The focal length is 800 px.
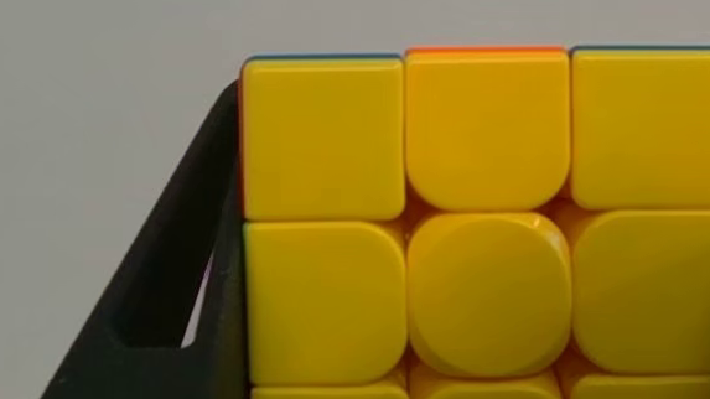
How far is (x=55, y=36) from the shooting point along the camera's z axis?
8.52 inches

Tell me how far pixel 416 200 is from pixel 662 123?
32 mm

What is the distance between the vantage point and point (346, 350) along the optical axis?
0.10 metres

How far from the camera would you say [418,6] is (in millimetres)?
207

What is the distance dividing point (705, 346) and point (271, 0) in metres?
0.15

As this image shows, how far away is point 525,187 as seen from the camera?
0.10 metres

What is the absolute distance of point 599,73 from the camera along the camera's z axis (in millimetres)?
94

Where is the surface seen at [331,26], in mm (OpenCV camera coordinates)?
(-6, -46, 208)

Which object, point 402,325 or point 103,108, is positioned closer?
point 402,325

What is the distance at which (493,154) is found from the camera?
3.79 inches

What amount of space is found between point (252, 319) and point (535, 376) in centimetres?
3.6

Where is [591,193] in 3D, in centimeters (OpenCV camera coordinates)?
(2.9, -0.1, 9.6)

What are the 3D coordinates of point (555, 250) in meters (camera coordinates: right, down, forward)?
(0.024, 0.006, 0.096)

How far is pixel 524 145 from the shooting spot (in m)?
0.10

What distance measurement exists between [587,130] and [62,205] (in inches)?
5.77

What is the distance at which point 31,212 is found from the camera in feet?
0.67

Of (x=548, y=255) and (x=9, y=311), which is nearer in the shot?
(x=548, y=255)

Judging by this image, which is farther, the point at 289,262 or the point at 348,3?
the point at 348,3

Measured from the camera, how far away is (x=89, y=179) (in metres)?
0.20

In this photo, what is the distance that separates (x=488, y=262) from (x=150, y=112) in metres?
0.13

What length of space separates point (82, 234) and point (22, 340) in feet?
0.09
